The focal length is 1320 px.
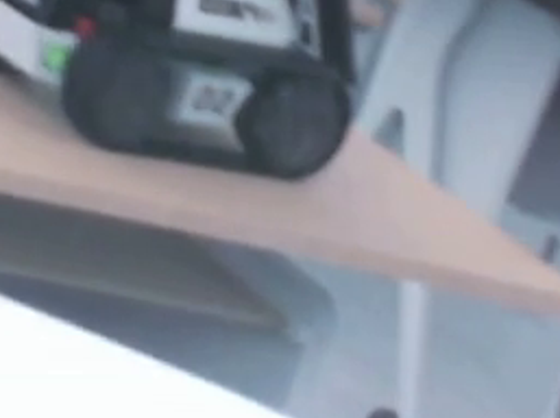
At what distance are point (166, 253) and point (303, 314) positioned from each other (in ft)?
0.078

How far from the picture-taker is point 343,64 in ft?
0.640

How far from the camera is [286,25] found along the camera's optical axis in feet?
0.638

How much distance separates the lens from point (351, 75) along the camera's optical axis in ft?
0.642

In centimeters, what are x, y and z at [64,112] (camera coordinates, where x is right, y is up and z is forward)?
(-3.4, 1.5, 20.5)

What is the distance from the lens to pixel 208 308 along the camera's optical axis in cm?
21.3

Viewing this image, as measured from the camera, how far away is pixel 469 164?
0.197m

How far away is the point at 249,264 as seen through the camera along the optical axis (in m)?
0.209

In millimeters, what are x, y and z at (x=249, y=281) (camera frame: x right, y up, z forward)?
(-5, -12, 210)

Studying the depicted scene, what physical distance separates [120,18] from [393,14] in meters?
0.041

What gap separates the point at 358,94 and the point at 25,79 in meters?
0.052

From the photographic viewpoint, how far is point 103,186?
0.683 ft

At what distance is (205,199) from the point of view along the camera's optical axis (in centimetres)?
20.6

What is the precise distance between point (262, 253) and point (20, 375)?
4.9cm

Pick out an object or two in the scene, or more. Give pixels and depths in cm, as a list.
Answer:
- cover (142, 225): 21.0 cm
